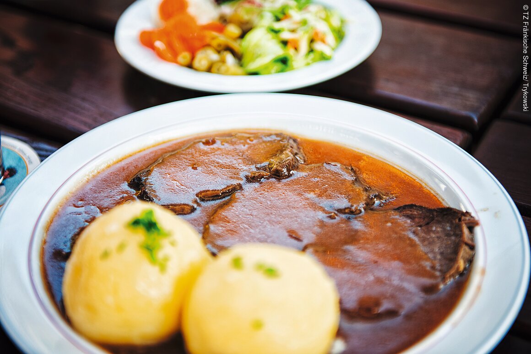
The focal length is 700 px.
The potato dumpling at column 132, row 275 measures 6.8 centimeters across.
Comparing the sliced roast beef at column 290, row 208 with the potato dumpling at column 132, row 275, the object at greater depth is the sliced roast beef.
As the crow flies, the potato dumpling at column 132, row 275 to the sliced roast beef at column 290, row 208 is 10.5 centimeters.
